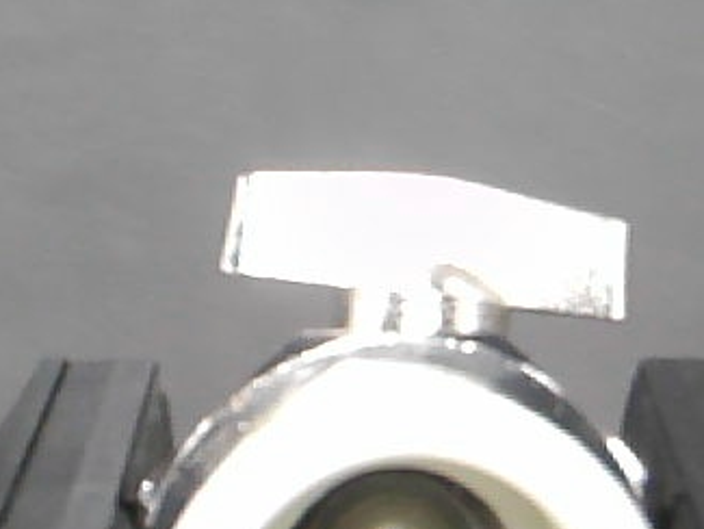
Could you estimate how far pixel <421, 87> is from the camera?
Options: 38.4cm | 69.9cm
69.9cm

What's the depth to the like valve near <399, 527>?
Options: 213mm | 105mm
105mm

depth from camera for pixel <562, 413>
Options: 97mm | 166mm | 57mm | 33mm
97mm

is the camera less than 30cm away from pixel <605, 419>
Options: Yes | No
No

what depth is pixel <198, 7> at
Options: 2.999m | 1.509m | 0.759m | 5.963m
0.759m

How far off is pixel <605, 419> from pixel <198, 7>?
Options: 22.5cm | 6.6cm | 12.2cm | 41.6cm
41.6cm

